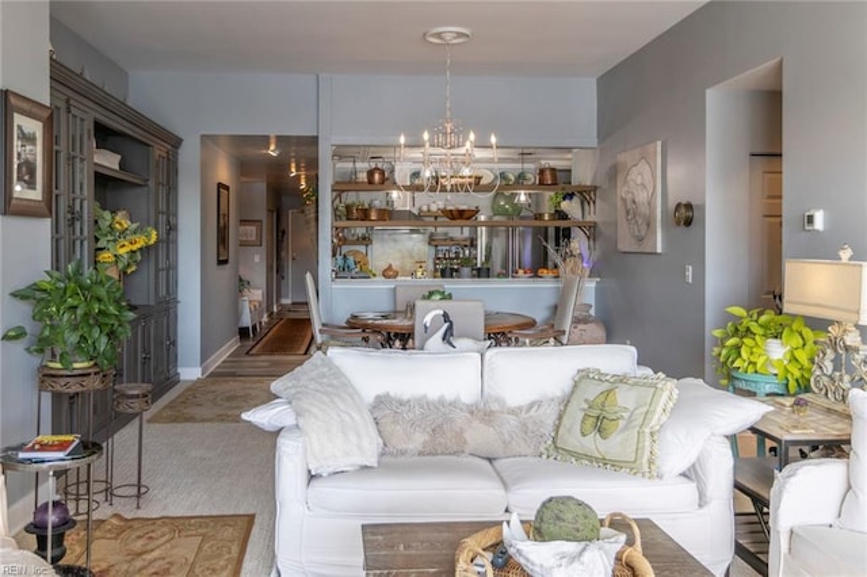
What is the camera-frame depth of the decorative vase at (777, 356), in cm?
323.2
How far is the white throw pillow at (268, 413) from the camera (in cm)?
270.7
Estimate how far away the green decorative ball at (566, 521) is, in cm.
162.6
